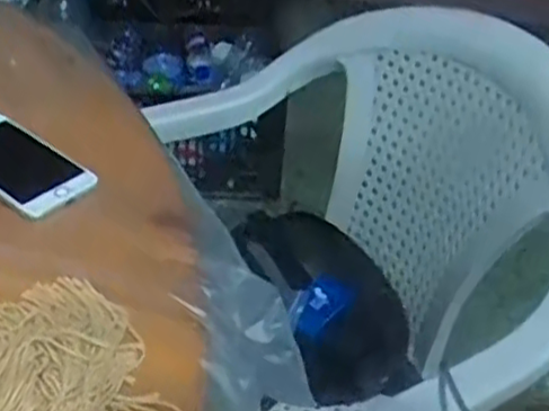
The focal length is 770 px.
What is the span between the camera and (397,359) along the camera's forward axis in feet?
2.940

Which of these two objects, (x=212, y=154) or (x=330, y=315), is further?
(x=212, y=154)

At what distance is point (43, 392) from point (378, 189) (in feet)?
2.008

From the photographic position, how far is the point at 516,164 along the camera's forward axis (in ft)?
2.609

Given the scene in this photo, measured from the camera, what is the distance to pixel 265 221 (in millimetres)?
1017

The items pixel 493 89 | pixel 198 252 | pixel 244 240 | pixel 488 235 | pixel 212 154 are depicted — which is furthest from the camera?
pixel 212 154

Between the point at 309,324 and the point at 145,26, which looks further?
the point at 145,26

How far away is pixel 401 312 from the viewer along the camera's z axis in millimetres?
946

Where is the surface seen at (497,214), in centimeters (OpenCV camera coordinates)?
(23.5, 0.9, 83.0)

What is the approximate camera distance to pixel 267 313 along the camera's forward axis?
0.521 meters

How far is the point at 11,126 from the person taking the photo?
608 mm

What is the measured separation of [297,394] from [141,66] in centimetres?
124.0

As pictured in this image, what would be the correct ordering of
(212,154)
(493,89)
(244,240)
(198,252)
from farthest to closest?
(212,154) > (244,240) > (493,89) > (198,252)

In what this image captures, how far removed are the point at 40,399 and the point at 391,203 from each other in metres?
0.613

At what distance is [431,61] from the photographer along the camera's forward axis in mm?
840

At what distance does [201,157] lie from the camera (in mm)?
1606

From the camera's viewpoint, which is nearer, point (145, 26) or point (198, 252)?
point (198, 252)

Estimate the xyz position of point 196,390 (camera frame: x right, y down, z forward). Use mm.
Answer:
(-45, 106, 441)

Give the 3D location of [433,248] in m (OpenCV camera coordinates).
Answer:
(0.186, 0.050, 0.918)

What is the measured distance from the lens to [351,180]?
3.158ft

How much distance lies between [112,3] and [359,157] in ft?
3.451

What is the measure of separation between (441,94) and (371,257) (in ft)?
0.749

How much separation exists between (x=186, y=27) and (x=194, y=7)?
0.343ft
